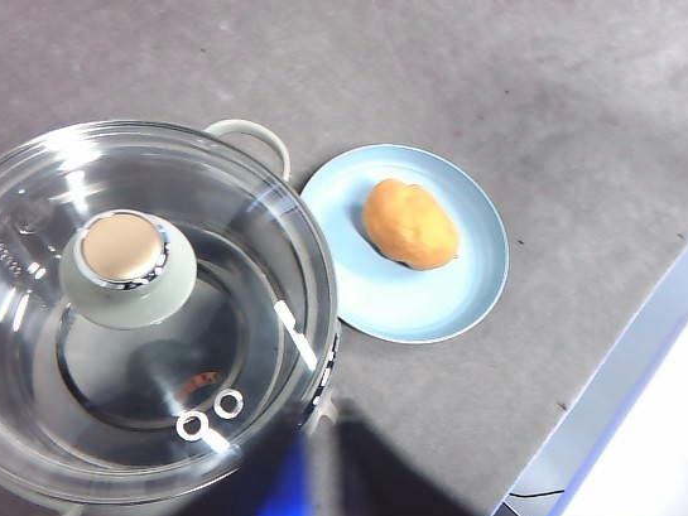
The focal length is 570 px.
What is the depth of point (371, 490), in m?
0.088
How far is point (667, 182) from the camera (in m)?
0.624
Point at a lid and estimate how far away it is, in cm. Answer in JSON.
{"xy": [123, 293], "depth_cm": 29.5}
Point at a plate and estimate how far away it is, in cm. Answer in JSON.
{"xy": [391, 302], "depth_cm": 51.6}
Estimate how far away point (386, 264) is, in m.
0.529
